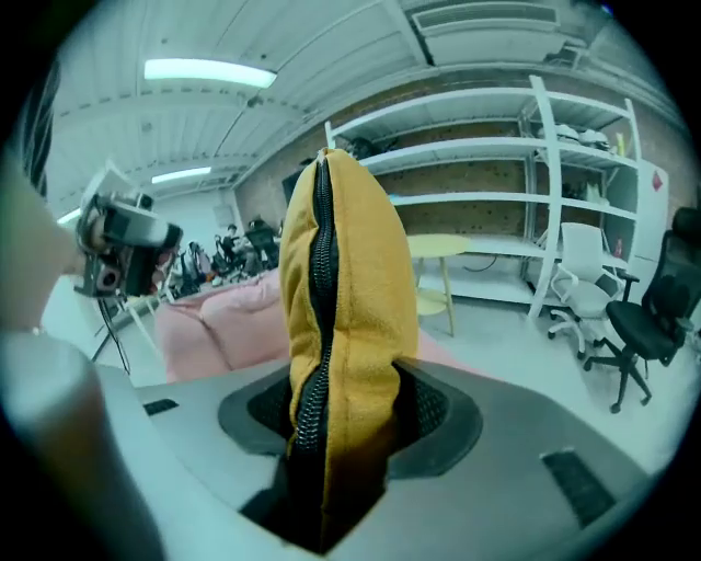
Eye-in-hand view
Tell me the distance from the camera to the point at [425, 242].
About 3.6 feet
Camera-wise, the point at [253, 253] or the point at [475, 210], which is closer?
The point at [475, 210]
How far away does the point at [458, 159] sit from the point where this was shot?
About 4.5 feet
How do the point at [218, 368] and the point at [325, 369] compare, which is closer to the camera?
The point at [325, 369]
